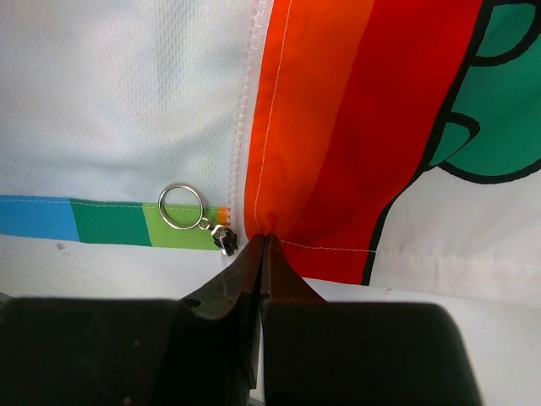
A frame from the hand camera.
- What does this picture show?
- A dark gripper reaches toward a white fabric item with colourful printed areas, next to a zipper pull with a metal ring.
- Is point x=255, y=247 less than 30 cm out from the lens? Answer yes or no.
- yes
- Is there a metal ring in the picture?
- Yes, there is.
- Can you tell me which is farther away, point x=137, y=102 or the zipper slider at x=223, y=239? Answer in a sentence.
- Comparing the zipper slider at x=223, y=239 and point x=137, y=102, the more distant object is the zipper slider at x=223, y=239.
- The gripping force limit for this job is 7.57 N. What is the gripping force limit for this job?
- 7.57 N
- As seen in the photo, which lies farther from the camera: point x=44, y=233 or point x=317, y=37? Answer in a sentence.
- Out of point x=44, y=233 and point x=317, y=37, the one further from the camera is point x=44, y=233.
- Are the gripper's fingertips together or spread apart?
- Together
